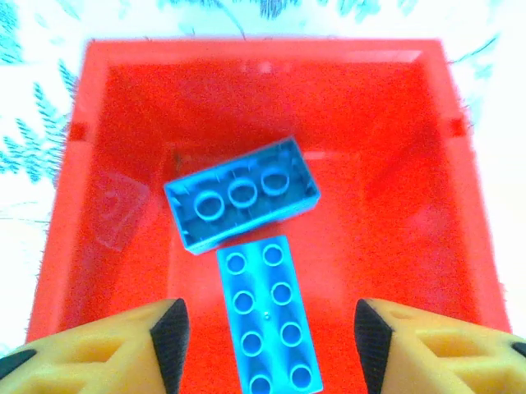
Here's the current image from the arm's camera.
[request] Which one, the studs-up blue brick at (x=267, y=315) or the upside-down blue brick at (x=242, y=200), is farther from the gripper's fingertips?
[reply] the upside-down blue brick
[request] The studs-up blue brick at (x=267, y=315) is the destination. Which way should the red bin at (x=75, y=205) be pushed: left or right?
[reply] right
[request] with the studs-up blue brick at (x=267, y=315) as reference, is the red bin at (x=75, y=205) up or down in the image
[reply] up
